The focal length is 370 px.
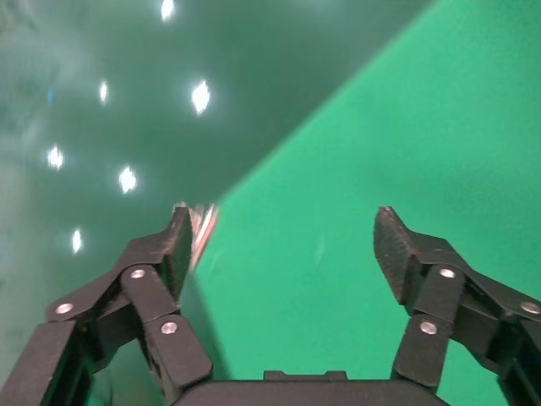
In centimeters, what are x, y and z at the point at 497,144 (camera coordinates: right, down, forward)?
(16.0, -4.2, 26.3)

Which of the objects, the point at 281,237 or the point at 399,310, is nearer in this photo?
the point at 399,310

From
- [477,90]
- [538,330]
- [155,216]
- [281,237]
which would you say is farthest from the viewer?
[155,216]

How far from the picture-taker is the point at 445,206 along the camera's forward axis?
0.924ft

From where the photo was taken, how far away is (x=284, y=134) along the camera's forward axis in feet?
1.237

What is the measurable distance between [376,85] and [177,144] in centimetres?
26.8

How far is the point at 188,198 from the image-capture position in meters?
0.462

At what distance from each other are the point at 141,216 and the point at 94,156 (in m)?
0.177

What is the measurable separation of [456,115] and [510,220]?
0.281 feet

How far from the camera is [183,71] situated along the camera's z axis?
47.9 cm

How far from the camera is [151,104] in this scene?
1.701ft

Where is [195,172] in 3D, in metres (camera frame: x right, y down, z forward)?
(-0.093, -0.037, 0.456)

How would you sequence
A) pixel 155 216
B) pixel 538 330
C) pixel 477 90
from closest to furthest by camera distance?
pixel 538 330
pixel 477 90
pixel 155 216

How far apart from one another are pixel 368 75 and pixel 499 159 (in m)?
0.126

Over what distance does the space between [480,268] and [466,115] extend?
4.44 inches

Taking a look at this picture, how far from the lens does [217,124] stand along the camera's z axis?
0.436m

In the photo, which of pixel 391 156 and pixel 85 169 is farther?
pixel 85 169

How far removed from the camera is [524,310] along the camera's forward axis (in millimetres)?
98

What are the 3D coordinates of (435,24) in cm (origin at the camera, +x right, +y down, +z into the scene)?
(12.9, -13.9, 29.1)

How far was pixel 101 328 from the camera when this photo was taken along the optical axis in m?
0.101

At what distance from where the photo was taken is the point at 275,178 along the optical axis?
382mm
